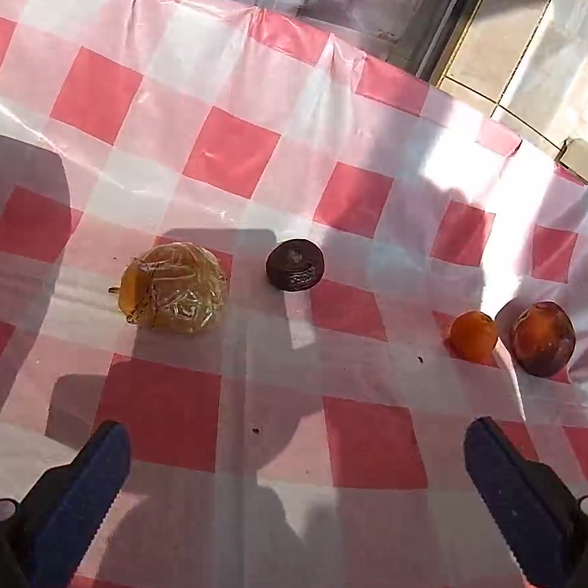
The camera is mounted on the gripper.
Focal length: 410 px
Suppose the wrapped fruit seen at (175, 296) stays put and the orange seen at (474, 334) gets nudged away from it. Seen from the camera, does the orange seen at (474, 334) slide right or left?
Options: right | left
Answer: right
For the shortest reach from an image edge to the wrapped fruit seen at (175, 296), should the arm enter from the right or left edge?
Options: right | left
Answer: left
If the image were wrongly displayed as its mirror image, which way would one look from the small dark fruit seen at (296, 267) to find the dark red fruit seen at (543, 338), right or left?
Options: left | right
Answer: left
